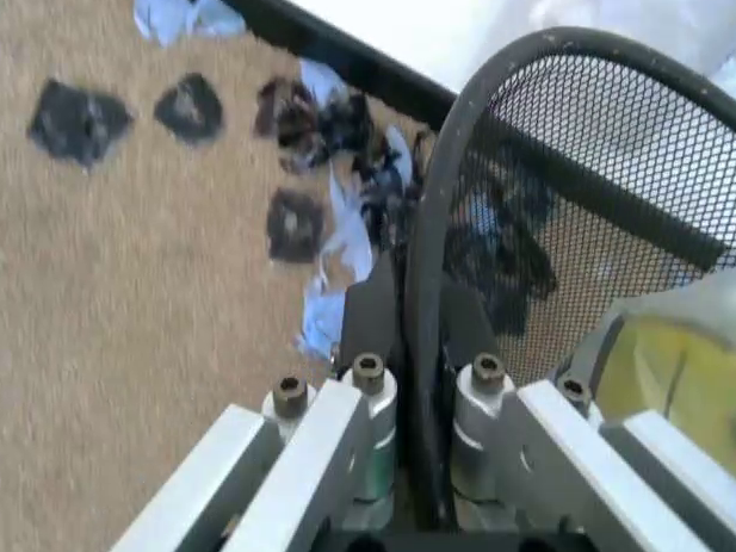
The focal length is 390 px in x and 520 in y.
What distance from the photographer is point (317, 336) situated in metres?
0.388

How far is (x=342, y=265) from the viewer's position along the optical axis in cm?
41.0

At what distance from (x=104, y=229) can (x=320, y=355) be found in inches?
8.54

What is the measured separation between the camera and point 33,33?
1.201ft

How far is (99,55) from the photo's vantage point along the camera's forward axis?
1.246ft

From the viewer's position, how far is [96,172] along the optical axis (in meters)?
0.359

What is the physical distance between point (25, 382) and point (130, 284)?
0.308ft

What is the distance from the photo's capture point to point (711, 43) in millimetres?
211

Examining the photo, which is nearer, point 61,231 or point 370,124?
point 61,231

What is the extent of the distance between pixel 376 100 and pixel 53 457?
405 millimetres

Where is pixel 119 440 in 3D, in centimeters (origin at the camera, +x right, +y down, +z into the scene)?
(-20.9, 10.4, 32.6)

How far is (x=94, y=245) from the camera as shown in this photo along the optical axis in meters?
0.348

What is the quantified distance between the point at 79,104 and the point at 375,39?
0.959 feet

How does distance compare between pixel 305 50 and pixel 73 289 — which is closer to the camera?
pixel 73 289

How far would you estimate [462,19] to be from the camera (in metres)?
0.371

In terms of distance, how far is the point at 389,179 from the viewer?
0.430 meters

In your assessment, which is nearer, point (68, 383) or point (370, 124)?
point (68, 383)

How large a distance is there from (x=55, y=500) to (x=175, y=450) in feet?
0.289

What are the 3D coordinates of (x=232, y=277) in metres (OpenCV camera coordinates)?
(-0.132, 0.001, 0.380)

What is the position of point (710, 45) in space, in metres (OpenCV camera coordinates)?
(0.190, -0.096, 0.212)

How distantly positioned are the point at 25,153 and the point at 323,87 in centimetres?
28.3
